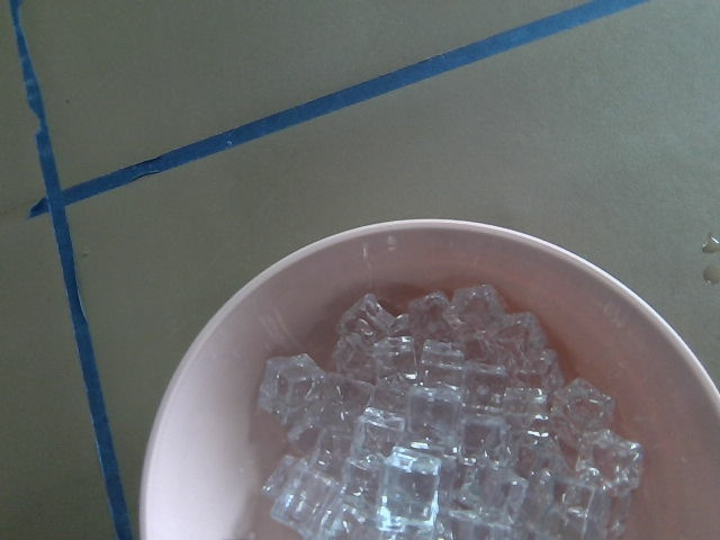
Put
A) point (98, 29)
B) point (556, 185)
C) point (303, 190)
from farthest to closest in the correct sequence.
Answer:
point (98, 29) > point (303, 190) > point (556, 185)

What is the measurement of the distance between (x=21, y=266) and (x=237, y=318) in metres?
0.202

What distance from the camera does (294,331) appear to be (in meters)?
0.233

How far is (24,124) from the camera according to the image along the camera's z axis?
323 millimetres

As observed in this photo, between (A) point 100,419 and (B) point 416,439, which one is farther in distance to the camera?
(A) point 100,419

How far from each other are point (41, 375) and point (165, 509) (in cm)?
16.6

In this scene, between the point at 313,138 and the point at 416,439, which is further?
the point at 313,138

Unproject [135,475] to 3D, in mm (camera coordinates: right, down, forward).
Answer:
(-127, 117, 292)

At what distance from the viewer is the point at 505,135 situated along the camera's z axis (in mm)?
277

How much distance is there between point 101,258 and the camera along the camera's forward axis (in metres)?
0.307

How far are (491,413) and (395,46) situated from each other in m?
0.201

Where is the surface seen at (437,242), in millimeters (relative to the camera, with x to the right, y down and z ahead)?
(27, -9, 188)

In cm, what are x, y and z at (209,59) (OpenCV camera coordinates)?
(-9.0, -12.4, 30.8)

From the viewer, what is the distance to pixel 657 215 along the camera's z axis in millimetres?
262

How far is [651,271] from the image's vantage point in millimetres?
260

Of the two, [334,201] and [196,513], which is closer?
[196,513]

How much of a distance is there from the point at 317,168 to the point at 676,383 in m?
0.200

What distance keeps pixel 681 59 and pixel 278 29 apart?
0.715 ft

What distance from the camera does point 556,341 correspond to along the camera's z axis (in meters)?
0.227

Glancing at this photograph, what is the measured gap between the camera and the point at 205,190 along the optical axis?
30.1 centimetres

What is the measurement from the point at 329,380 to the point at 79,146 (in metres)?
0.216

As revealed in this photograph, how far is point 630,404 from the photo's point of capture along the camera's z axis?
8.19 inches

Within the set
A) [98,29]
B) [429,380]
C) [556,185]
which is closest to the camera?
[429,380]
